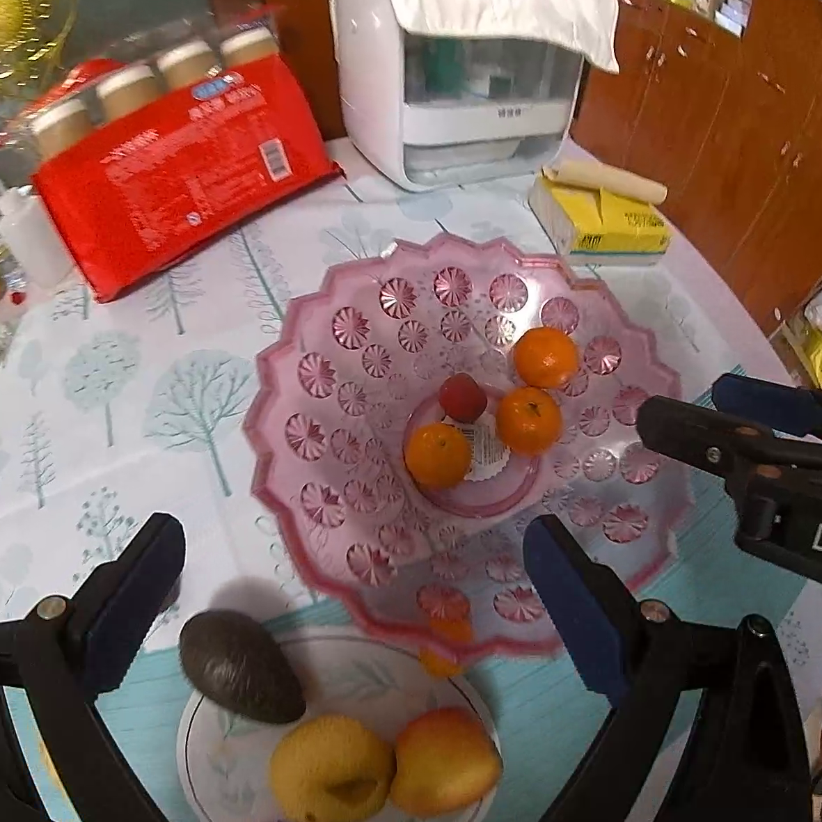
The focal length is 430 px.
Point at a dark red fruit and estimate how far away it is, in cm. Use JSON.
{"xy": [461, 397], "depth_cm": 27.4}
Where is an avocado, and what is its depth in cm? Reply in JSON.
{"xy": [233, 661], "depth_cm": 18.5}
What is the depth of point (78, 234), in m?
0.310
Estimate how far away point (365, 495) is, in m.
0.253
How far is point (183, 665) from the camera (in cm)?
18.8
